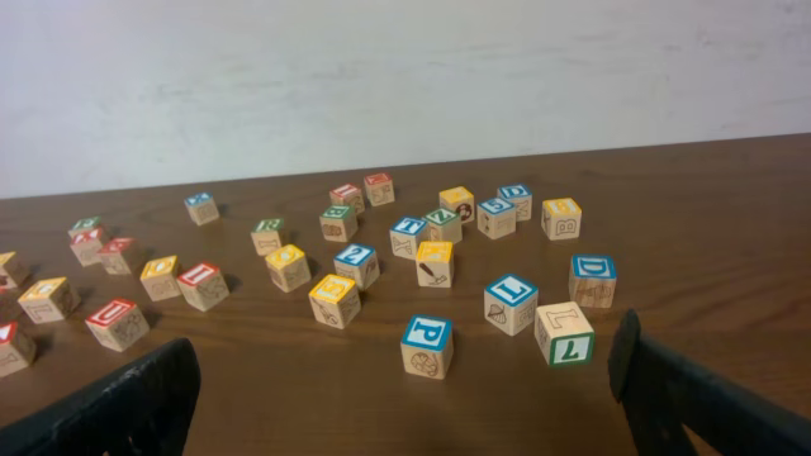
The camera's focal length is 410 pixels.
Q1. fingertips to the yellow block at (435, 251), forward component along the gripper's pointing direction only? A rough figure will do.
A1. 255 mm.

Q2. The yellow-faced cube at (333, 295), left of the hand or right of it?
A2. Left.

Q3. How far in front of the tool tip does the yellow-faced cube at (333, 295) sit along the tool axis, ignoring sideways offset? A rough figure will do.
A3. 209 mm.

Q4. How far laterally do the gripper fingers have to travel to be aligned with the yellow block at (435, 251)? A rough figure will do.
A4. Right by 29 mm.

